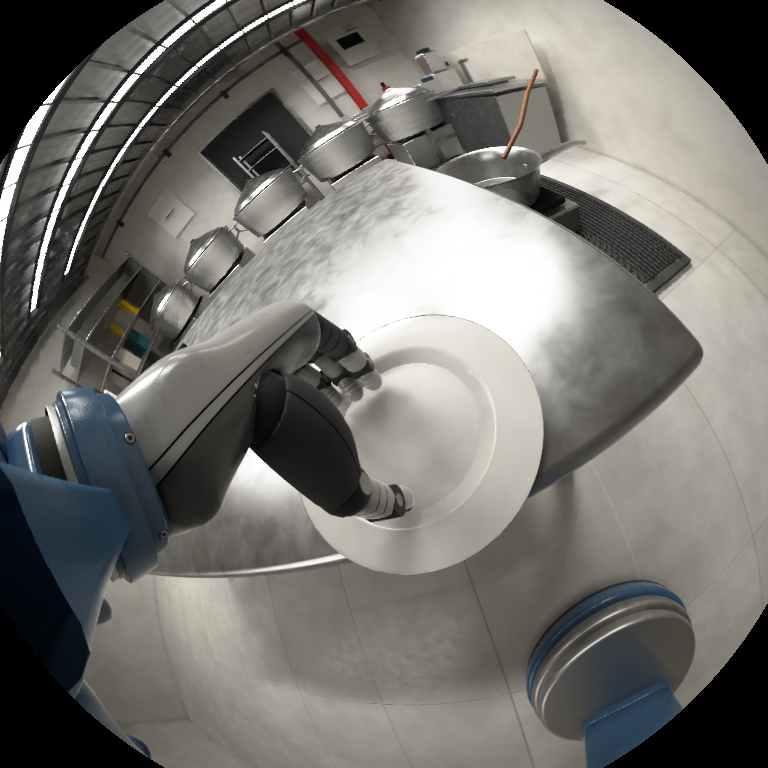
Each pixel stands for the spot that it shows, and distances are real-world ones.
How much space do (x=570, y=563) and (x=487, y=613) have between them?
1.183ft

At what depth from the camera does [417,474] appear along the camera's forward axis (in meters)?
0.225

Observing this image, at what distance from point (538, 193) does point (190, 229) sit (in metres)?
5.614

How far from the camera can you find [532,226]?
0.936 ft

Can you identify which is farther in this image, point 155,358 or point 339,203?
point 155,358

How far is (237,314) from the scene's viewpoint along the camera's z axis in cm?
69.5

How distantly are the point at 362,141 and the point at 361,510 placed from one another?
3.584m

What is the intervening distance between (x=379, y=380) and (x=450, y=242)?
0.246 m

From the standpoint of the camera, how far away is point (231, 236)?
286.9cm

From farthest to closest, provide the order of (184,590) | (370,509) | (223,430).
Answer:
(184,590)
(370,509)
(223,430)

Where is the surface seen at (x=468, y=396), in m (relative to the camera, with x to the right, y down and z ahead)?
(0.076, 0.011, 0.233)

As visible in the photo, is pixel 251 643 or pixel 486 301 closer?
pixel 486 301

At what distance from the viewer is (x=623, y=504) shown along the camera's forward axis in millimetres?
618

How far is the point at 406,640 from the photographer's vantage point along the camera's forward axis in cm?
75.5

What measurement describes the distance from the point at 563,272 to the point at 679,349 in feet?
0.509

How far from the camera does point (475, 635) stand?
2.152ft

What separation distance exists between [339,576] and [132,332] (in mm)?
4411

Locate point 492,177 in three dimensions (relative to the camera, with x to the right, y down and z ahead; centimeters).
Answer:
(75.1, -143.0, 134.8)

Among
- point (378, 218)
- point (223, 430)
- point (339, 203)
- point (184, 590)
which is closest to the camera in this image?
point (223, 430)

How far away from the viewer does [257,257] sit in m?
0.920

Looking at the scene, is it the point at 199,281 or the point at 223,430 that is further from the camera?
the point at 199,281

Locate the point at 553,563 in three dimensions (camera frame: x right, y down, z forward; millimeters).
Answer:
(611, 647, 669)

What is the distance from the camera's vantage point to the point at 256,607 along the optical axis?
1.150 metres
